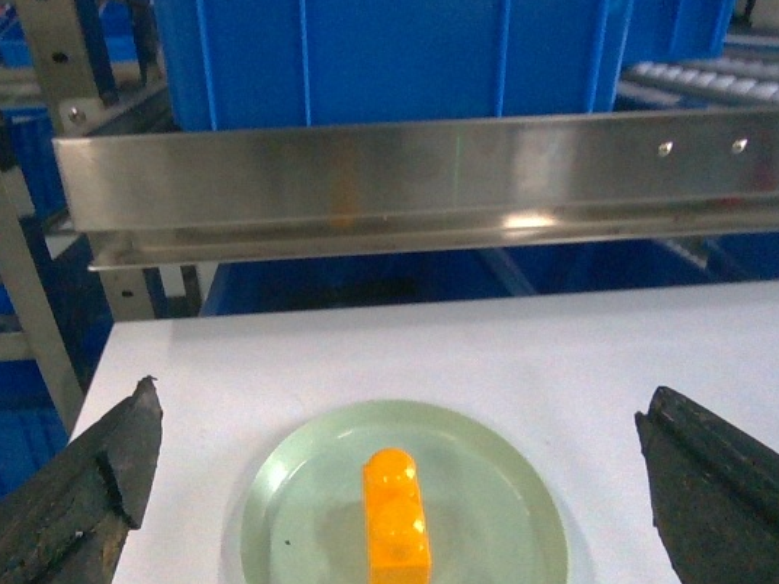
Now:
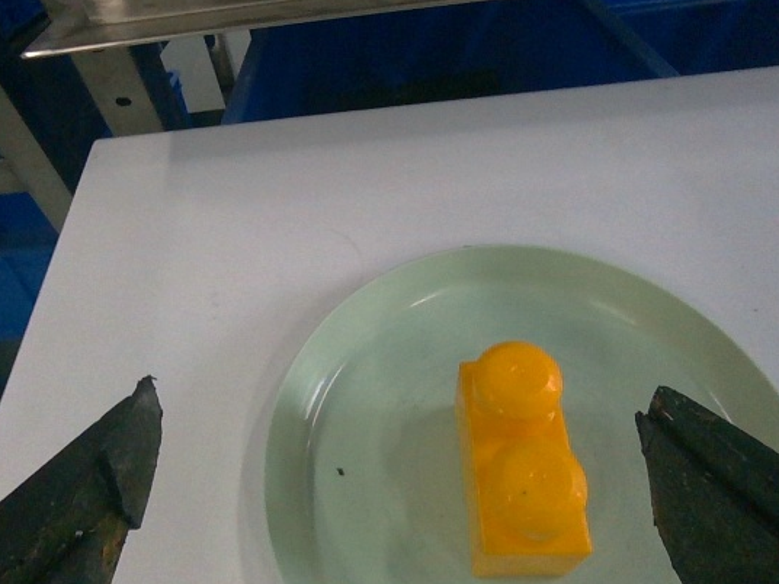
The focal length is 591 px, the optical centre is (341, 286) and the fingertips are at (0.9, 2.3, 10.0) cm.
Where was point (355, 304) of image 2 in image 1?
[299, 435]
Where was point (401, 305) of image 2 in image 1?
[330, 437]
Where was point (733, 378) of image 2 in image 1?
[528, 483]
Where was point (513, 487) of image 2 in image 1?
[387, 524]
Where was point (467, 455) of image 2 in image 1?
[365, 517]
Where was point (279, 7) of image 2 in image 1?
[255, 248]
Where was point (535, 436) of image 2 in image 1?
[401, 497]
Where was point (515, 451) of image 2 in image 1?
[389, 504]
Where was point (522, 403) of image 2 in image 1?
[394, 479]
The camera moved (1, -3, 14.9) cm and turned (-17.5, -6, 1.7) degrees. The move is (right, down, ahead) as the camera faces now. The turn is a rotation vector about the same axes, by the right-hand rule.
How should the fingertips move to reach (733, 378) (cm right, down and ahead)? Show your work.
Same point in image 1: (528, 483)
Lens distortion: small
Corrected for the turn = (528, 483) rotated by (17.5, 6, -1.7) degrees = (590, 293)
Disparity in x = 590 - 733 = -143 px
Pixels from centre = 590 - 341 = 249 px
Depth = (focal length * move right - pixels from centre * move ahead) / disparity = (591 * 1 - 249 * 14.9) / (-143) = (591 - 3710.1) / (-143) = -3119.1 / (-143) = 21.8 cm
Right of the camera ~ 14.7 cm
Down from the camera ~ 3.5 cm
From the fingertips = (right, down, depth) - fingertips = (14.7, 3.5, 21.8) - (0.9, 2.3, 10.0) = (13.8, 1.2, 11.8) cm
Would closing now pinch that exact spot? no
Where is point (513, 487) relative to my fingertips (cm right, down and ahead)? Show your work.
Same point in image 1: (387, 524)
Lens distortion: small
Corrected for the turn = (387, 524) rotated by (17.5, 6, -1.7) degrees = (449, 331)
Disparity in y = 331 - 487 = -156 px
Pixels from centre = 331 - 286 = 45 px
Depth = (focal length * move down - pixels from centre * move ahead) / disparity = (591 * (-3) - 45 * 14.9) / (-156) = (-1773 - 670.5) / (-156) = -2443.5 / (-156) = 15.7 cm
Right of the camera = (x - centre x) * depth / focal length = (513 - 341) * 15.7 / 591 = 4.6 cm
Down from the camera = (y - centre y) * depth / focal length = (487 - 286) * 15.7 / 591 = 5.3 cm
From the fingertips = (right, down, depth) - fingertips = (4.6, 5.3, 15.7) - (0.9, 2.3, 10.0) = (3.7, 3.0, 5.7) cm
Would closing now pinch that exact spot? no
